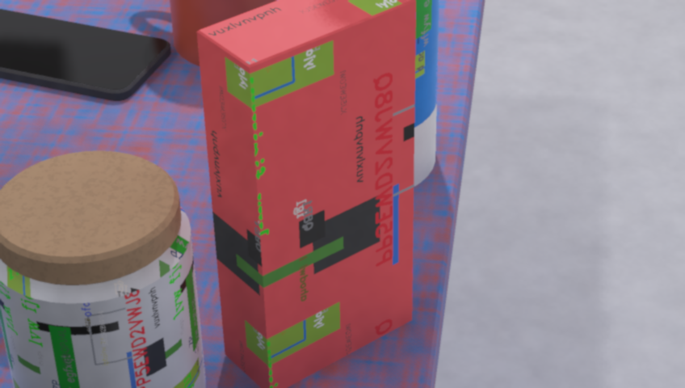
Question: Compute the depth of the box @ [310, 179] in camera coordinates.
Answer: About 631 mm.

Question: Compute the depth of the jar @ [98, 276] in camera coordinates.
Answer: About 591 mm.

Question: Compute the depth of point [0, 369] in camera coordinates.
Answer: About 703 mm.

Question: Compute the depth of point [365, 28] in camera coordinates.
Answer: About 610 mm.

Question: Compute the depth of point [658, 297] in camera coordinates.
Answer: About 2040 mm.

Question: Compute the depth of point [456, 226] in camera coordinates.
Answer: About 2181 mm.

Question: Give the depth of point [57, 78] relative to the camera.
Answer: About 909 mm.

Question: Estimate the camera's range to point [91, 90].
Answer: About 901 mm.

